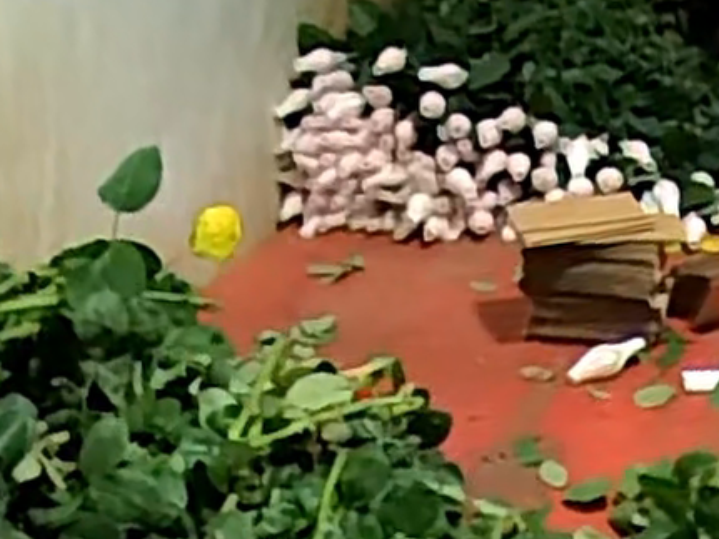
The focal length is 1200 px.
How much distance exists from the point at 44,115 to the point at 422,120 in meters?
0.647

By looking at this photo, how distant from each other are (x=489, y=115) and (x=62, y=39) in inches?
28.30

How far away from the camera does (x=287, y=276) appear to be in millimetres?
1572

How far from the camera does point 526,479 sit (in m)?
1.045

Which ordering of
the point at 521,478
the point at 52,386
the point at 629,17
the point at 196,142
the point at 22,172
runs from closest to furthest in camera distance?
the point at 52,386, the point at 521,478, the point at 22,172, the point at 196,142, the point at 629,17

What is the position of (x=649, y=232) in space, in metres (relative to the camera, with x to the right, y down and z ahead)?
(0.314, -0.040, 1.288)

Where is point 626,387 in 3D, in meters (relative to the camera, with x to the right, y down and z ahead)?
(0.270, 0.120, 1.204)

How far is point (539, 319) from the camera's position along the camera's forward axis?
4.316ft

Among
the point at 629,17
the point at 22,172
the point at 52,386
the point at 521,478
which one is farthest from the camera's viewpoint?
the point at 629,17

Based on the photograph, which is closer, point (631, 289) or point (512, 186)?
point (631, 289)

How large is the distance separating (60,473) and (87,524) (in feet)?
0.208

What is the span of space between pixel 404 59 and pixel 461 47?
153mm

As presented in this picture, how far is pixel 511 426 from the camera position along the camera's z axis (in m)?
1.191

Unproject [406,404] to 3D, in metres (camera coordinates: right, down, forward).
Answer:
(0.036, 0.104, 0.928)

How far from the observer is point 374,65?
175.0cm

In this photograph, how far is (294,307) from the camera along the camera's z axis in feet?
5.079

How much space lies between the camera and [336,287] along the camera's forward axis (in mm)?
1550

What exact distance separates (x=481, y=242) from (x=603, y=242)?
39.6cm

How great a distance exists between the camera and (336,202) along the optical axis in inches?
68.09

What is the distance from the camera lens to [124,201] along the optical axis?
2.825 ft

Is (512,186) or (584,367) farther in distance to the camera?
(512,186)

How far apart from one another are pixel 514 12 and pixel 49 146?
114.2cm

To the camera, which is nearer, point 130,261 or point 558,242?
point 130,261
